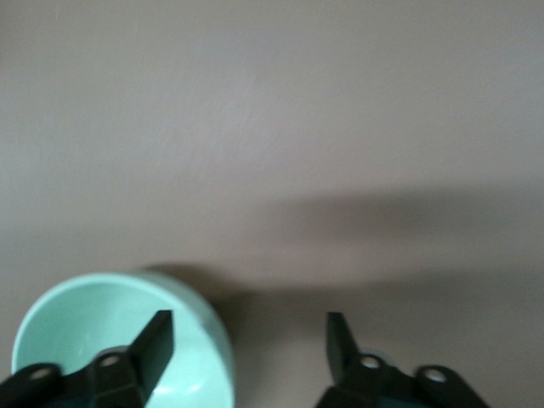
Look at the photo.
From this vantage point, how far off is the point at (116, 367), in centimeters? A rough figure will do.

Approximately 11 centimeters

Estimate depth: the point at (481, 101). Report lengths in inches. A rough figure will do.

Approximately 8 inches

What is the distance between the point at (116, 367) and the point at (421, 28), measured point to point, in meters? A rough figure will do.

Approximately 0.23 meters

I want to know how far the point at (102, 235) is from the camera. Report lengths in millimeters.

Approximately 234 millimeters

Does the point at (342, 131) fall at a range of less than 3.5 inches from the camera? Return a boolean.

False

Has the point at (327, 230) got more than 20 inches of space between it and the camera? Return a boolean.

False

